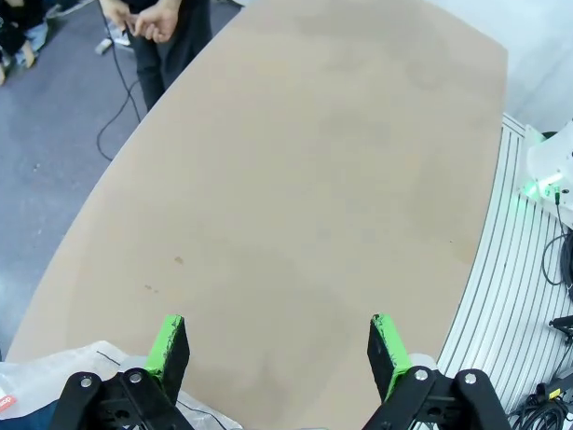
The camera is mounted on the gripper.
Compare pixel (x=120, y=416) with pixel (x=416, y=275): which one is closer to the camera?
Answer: pixel (x=120, y=416)
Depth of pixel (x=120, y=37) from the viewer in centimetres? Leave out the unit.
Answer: 158.6
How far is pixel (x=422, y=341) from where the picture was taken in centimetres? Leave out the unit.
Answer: 46.1
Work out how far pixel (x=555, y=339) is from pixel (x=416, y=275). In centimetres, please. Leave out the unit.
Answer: 47.0
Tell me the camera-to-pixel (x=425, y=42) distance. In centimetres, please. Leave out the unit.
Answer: 67.2
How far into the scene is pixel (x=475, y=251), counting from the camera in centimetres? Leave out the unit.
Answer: 51.7
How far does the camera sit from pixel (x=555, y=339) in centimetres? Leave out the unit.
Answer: 56.3
